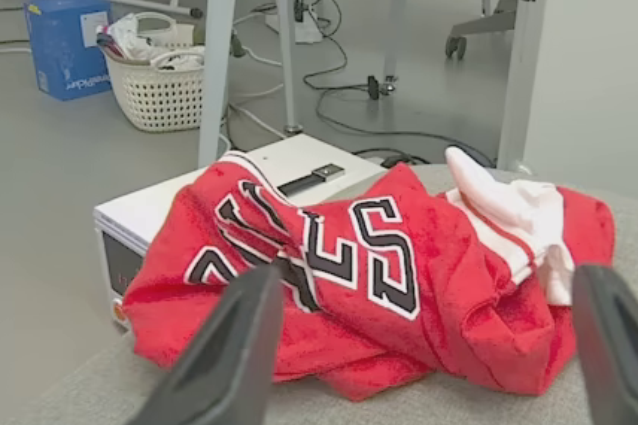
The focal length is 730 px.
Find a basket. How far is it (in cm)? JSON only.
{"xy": [161, 96], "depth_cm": 138.0}
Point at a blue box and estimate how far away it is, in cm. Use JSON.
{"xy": [69, 17], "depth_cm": 147.1}
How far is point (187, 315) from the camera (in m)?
0.330
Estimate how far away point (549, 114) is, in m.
0.768
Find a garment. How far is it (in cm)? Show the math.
Pixel: (413, 297)
Endpoints: (367, 194), (369, 394)
Apparent span = sqrt((369 - 367)**2 + (394 - 194)**2) = 200 px
Actual span ~ 9.1 cm
Distance = focal length * actual span / apparent span = 730 * 9.1 / 200 = 33.2 cm
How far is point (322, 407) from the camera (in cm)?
30.9
